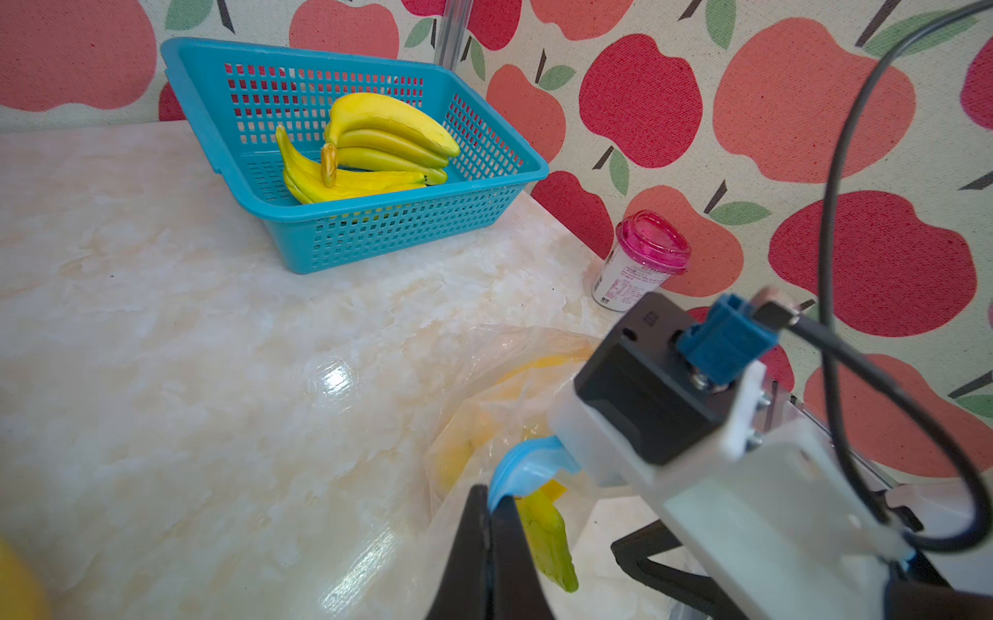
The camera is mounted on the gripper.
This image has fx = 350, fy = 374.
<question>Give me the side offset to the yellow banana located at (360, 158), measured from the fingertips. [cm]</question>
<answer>Left: 16.7 cm</answer>
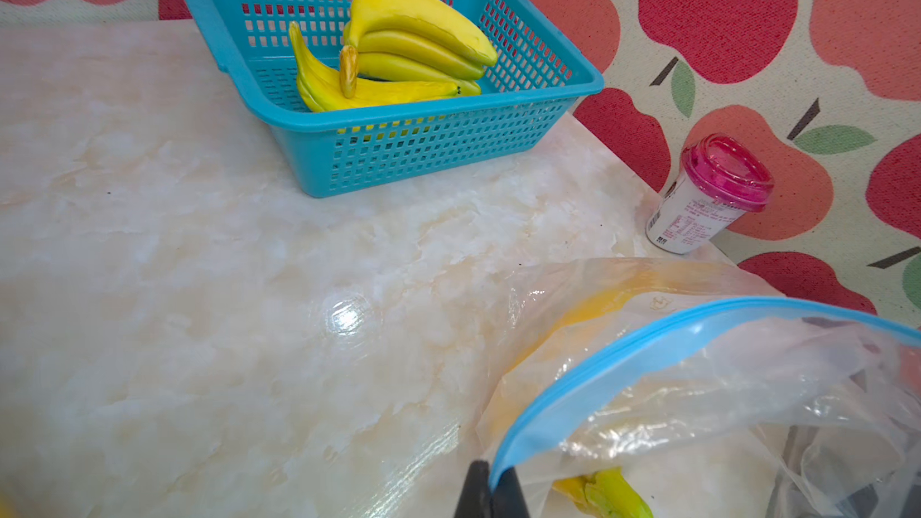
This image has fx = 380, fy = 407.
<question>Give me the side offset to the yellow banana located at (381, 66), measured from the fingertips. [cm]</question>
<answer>Left: 11.9 cm</answer>
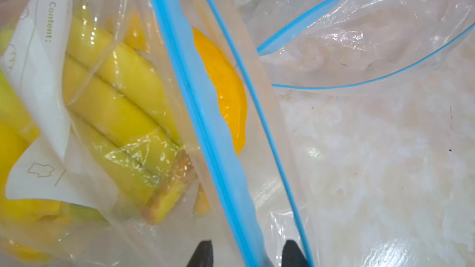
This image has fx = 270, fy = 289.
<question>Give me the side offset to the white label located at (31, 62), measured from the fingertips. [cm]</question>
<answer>Left: 11.9 cm</answer>
